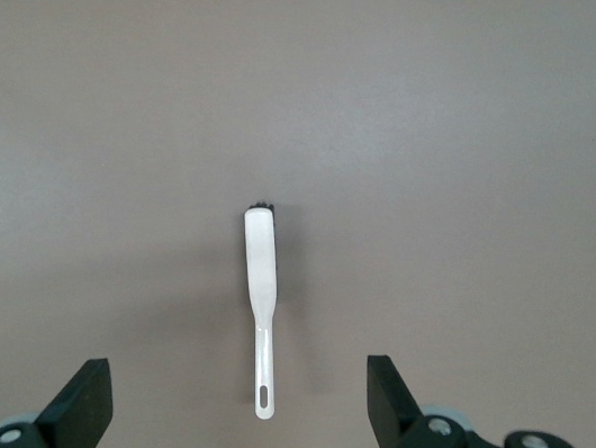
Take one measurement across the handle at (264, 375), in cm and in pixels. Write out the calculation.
Physical span ≈ 11.8 cm
Opposite edges: (264, 328), (264, 419)
Span in pixels = 419 − 328 = 91 px
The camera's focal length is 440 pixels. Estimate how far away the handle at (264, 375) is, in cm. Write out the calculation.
Distance = focal length × physical span / span in pixels = 440 × 11.8 / 91 = 57.1 cm
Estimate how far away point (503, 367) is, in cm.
62.0
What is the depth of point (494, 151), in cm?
60.0
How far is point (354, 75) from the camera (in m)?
0.607
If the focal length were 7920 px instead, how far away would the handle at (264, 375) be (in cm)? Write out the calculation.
Distance = focal length × physical span / span in pixels = 7920 × 11.8 / 91 = 1027.0 cm
